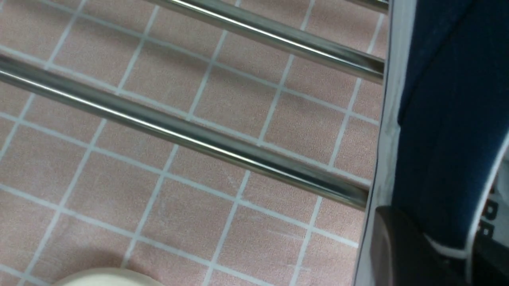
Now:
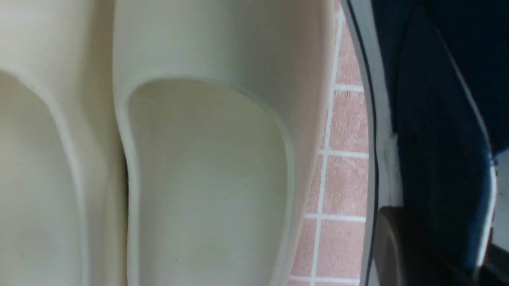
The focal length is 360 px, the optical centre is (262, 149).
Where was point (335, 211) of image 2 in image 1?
out of view
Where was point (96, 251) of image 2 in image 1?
out of view
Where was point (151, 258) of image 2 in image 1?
out of view
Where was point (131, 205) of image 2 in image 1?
out of view
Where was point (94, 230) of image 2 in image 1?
out of view
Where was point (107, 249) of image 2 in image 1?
out of view
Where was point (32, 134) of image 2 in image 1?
out of view
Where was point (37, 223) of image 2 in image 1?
out of view
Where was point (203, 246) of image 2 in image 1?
out of view
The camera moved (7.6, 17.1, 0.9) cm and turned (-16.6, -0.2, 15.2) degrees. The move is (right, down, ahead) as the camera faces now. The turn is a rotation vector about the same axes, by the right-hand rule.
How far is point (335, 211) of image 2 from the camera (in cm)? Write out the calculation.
In image 1: out of view, so can't triangulate
Depth: about 23.5 cm
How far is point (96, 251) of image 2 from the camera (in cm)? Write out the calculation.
In image 1: out of view, so can't triangulate
Depth: about 20.2 cm
